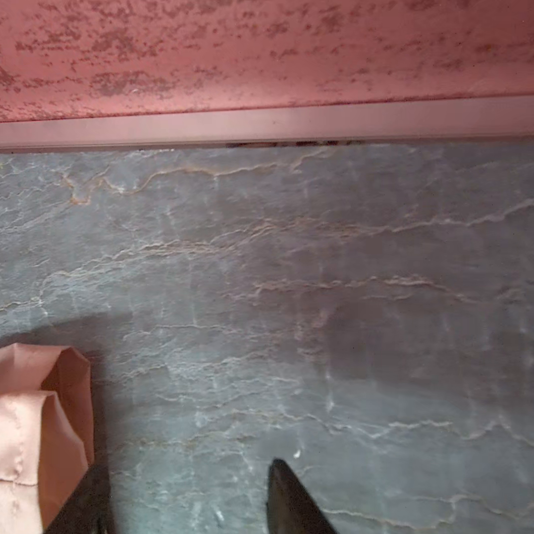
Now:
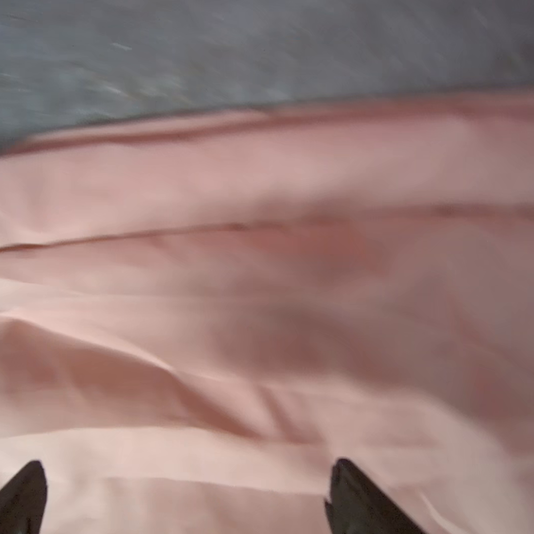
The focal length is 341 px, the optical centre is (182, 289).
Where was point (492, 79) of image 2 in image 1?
out of view
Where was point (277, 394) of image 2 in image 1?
out of view
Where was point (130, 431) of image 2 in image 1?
out of view
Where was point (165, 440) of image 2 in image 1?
out of view
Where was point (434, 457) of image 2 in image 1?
out of view
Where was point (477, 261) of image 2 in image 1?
out of view
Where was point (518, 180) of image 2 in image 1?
out of view
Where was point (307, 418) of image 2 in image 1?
out of view
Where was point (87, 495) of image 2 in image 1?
out of view
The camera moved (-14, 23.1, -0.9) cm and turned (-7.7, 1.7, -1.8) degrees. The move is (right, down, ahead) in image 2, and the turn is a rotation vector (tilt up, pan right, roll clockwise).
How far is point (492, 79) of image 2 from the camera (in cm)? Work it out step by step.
Same point in image 1: out of view, so can't triangulate
Depth ≈ 16.8 cm
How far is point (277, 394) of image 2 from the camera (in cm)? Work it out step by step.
Same point in image 1: out of view, so can't triangulate
Depth ≈ 17.5 cm
